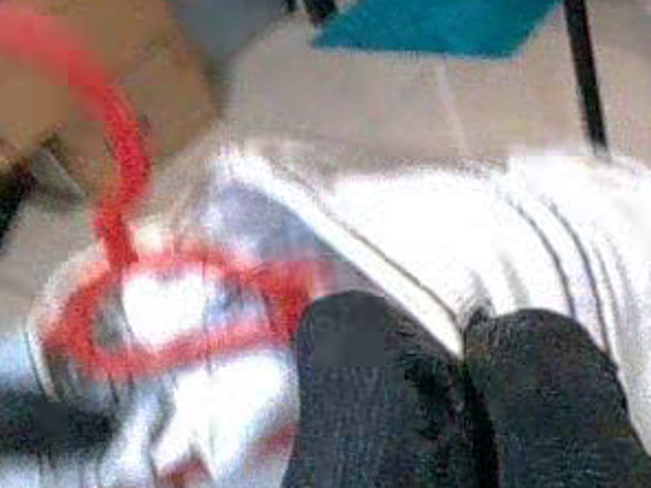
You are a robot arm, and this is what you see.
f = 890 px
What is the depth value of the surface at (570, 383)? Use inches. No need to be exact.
approx. 3 inches
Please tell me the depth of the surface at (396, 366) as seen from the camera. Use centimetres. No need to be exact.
approx. 7 centimetres
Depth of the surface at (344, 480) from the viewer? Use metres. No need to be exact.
approx. 0.06 metres
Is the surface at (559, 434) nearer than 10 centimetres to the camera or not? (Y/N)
Y
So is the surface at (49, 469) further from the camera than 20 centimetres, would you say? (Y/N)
Y
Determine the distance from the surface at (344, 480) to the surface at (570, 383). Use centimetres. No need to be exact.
approx. 2 centimetres
